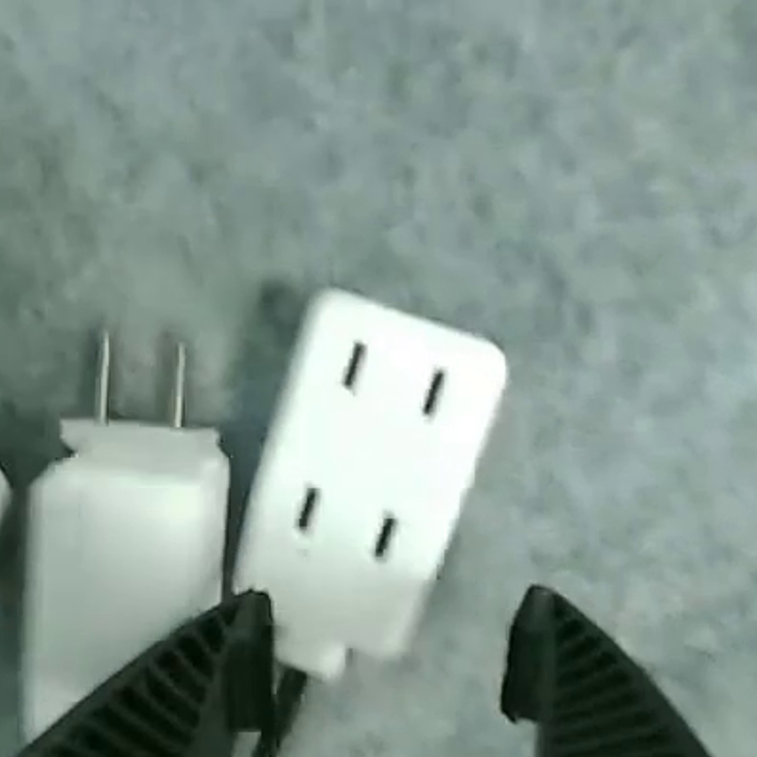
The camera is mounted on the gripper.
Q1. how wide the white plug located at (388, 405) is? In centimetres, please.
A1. About 3 centimetres.

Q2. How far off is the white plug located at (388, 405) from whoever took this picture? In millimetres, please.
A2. The depth is 126 millimetres.

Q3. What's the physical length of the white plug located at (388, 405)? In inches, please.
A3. close to 2 inches

